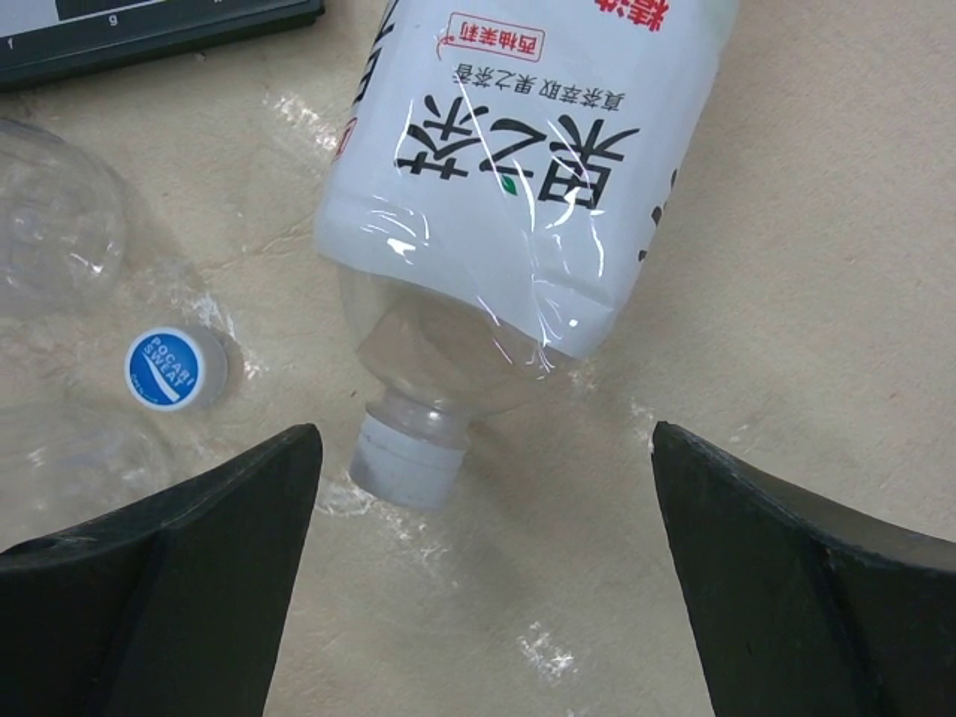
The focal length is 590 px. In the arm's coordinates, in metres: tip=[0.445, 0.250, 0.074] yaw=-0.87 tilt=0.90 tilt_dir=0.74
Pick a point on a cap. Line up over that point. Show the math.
Cap: pixel (410, 471)
Going straight down, the gripper lands at: (494, 422)
Offset right in the picture ≈ -0.020 m
Offset up in the picture ≈ -0.010 m
Picture right, in the arm's axes = (cos(yaw), sin(yaw)) = (cos(-0.87), sin(-0.87)) = (0.645, -0.764)
Picture up, in the arm's axes = (-sin(yaw), cos(yaw)) = (0.764, 0.645)
Move = offset right × picture right + offset up × picture up = -0.020 × (0.645, -0.764) + (-0.010) × (0.764, 0.645) = (-0.021, 0.009) m
New position = tip + move = (0.445, 0.250) + (-0.021, 0.009) = (0.424, 0.259) m
Length of the move = √((-0.021)² + 0.009²) = 0.023 m
Lined up already (within 0.02 m)? 0.023 ≥ 0.02, so no
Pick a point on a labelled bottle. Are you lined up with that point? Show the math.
Labelled bottle: pixel (516, 141)
Going straight down, the gripper lands at: (494, 422)
Offset right in the picture ≈ 0.008 m
Offset up in the picture ≈ 0.067 m
Picture right, in the arm's axes = (cos(yaw), sin(yaw)) = (cos(-0.87), sin(-0.87)) = (0.645, -0.764)
Picture up, in the arm's axes = (-sin(yaw), cos(yaw)) = (0.764, 0.645)
Move = offset right × picture right + offset up × picture up = 0.008 × (0.645, -0.764) + 0.067 × (0.764, 0.645) = (0.056, 0.037) m
New position = tip + move = (0.445, 0.250) + (0.056, 0.037) = (0.501, 0.287) m
Length of the move = √(0.056² + 0.037²) = 0.067 m
Lined up (within 0.02 m)? 0.067 ≥ 0.02, so no
